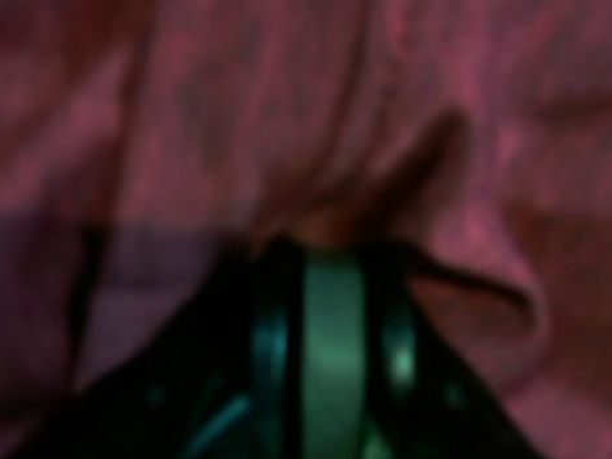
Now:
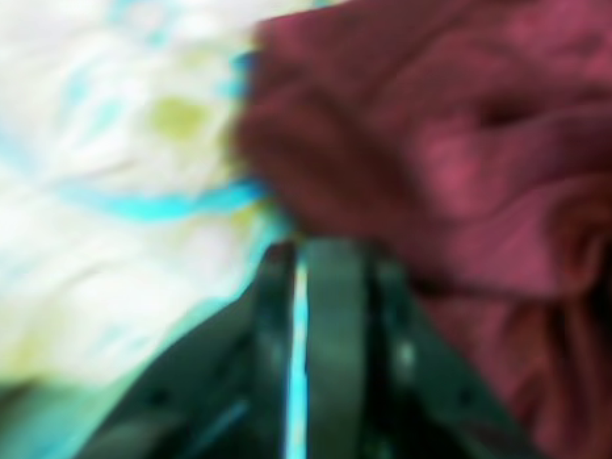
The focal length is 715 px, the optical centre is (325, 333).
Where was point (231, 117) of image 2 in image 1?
out of view
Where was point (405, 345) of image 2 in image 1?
on the gripper
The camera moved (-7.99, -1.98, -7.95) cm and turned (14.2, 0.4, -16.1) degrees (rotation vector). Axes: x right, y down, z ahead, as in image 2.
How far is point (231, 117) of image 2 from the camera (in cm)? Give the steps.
In image 1: out of view, so can't triangulate
Depth by eye ≈ 16.2 cm
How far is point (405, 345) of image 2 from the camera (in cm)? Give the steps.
In image 1: it moves with the camera, so can't triangulate
Depth by eye ≈ 9.4 cm
